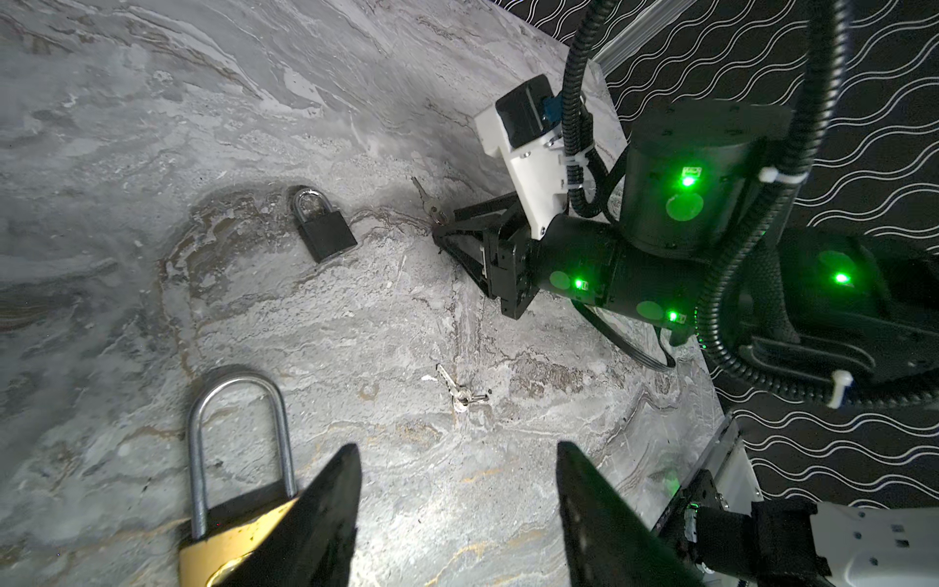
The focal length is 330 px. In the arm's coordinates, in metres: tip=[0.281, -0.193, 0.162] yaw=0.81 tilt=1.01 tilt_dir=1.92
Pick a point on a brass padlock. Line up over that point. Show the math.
Brass padlock: at (229, 543)
Going straight down, the gripper lands at: (318, 443)
Offset right in the image ≈ -0.039 m
Offset up in the image ≈ -0.040 m
Image right, in the arm's axes = (cos(yaw), sin(yaw)) = (cos(0.81), sin(0.81)) = (0.689, 0.724)
Image up, in the arm's axes = (-sin(yaw), cos(yaw)) = (-0.724, 0.689)
Move = offset right × image right + offset up × image up = -0.039 × (0.689, 0.724) + (-0.040) × (-0.724, 0.689) = (0.002, -0.056) m
Target = tip + move = (0.281, -0.193) + (0.002, -0.056) = (0.283, -0.249) m
Distance to move = √(0.002² + (-0.056)²) = 0.056 m
Already lined up (within 0.02 m)? 0.056 ≥ 0.02, so no
